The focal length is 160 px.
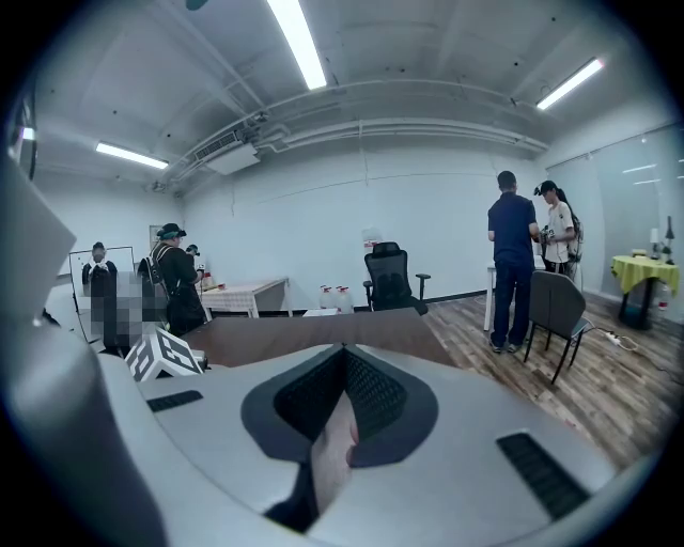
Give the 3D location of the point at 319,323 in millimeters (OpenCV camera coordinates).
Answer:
(-123, 263, 762)

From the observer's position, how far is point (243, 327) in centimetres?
76.8

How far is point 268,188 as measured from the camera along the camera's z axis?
109.45 inches

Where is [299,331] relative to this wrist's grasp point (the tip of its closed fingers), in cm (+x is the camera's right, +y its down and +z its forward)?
(-19.4, 22.9, 58.2)

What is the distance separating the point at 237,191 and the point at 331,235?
2317 mm

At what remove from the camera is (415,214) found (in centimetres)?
249.2

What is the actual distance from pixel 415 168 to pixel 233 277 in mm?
4155

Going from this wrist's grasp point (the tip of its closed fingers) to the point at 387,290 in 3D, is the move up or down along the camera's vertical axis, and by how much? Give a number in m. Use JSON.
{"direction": "down", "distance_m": 0.198}

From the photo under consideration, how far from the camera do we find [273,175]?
108.01 inches

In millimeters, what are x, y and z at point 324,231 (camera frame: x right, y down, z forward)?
(-343, -660, 2730)

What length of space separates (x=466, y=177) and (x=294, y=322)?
3466mm

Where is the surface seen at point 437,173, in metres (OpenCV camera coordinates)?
(1.633, -1.680, 2.352)

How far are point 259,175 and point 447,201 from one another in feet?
11.78

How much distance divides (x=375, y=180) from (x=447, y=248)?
1693 mm

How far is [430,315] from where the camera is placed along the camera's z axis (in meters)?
2.21

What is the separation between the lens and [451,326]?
179.9cm

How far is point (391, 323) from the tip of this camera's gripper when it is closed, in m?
0.63

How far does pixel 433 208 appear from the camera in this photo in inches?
95.98

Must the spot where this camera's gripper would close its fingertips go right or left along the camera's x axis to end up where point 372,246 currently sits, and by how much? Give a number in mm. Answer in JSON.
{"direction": "right", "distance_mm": 449}

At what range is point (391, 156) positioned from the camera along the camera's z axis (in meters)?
2.43

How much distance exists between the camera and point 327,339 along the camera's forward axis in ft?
1.99

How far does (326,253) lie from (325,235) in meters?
0.32
